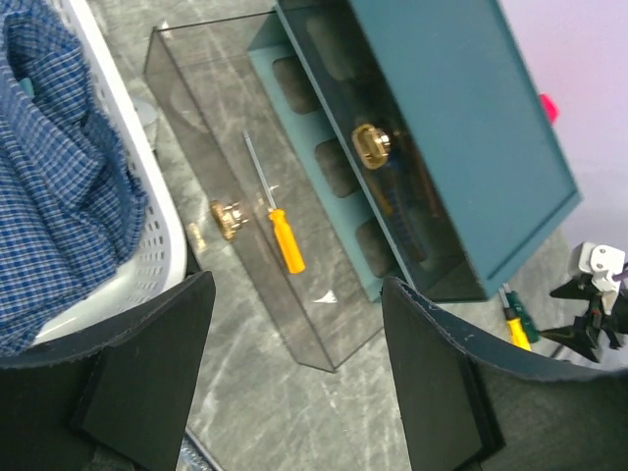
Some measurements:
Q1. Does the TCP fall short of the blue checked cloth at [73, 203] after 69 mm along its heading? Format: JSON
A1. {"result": true}

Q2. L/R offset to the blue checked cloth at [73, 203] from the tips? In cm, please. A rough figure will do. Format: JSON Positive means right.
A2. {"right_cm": -17}

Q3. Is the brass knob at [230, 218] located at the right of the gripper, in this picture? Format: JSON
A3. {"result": false}

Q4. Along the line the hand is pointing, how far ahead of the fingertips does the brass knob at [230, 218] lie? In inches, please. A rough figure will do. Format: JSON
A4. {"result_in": 6}

